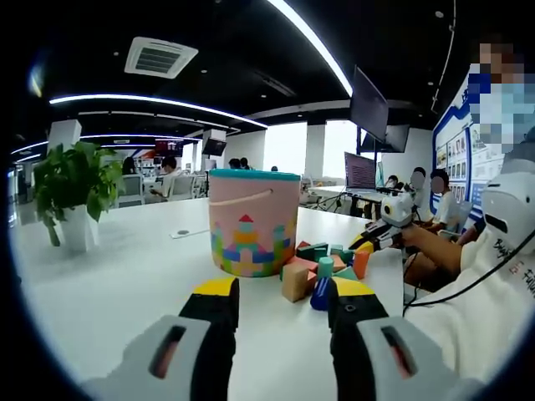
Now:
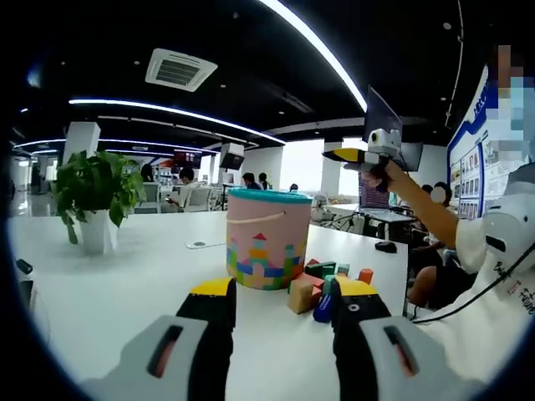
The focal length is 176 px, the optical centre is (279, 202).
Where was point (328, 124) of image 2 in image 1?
[311, 107]
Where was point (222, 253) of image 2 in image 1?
[207, 240]
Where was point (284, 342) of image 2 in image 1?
[282, 335]
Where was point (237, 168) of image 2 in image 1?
[220, 154]
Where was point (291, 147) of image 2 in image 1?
[273, 131]
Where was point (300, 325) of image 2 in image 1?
[296, 314]
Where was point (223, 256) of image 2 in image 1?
[208, 243]
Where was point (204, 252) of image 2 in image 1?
[188, 241]
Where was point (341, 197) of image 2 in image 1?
[325, 179]
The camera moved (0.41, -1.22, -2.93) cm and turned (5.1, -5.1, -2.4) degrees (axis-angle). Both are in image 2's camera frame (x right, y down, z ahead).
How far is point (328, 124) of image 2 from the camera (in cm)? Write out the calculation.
Same point in image 1: (311, 107)
Lens distortion: too large to triangulate
Depth by eye ≈ 417.0 cm
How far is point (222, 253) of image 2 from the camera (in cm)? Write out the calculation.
Same point in image 1: (207, 240)
Lens distortion: small
Corrected for the turn = (207, 240) rotated by (-5.1, 5.1, 2.4) degrees = (222, 253)
Disparity in x = 222 − 222 = 0 px, too small to triangulate
Depth by eye ≈ 50.9 cm
